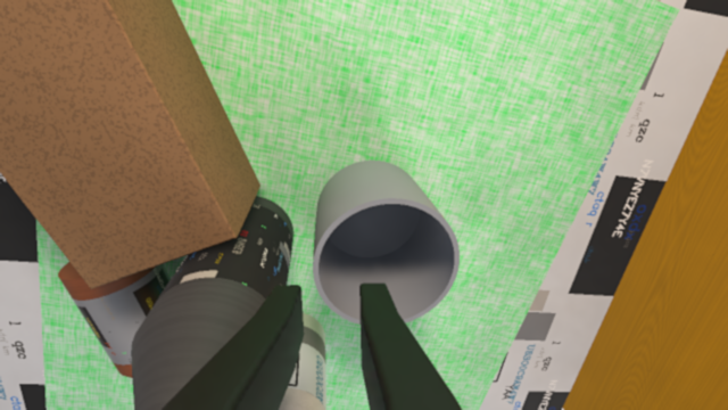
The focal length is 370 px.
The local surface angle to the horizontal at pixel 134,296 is 41 deg.
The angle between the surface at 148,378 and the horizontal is 64 deg.
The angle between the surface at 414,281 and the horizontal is 89 deg.
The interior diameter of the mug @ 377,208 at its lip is 7.5 cm.
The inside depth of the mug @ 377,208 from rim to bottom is 7.3 cm.
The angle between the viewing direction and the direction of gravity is 23 deg.
